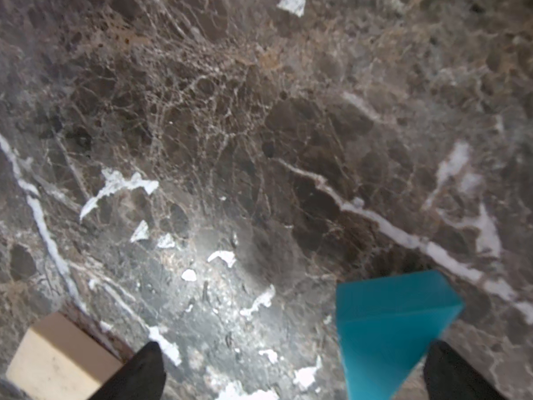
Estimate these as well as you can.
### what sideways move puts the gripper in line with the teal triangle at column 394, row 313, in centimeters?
Something like 3.2 centimeters to the right.

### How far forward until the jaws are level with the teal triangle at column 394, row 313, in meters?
About 0.006 meters.

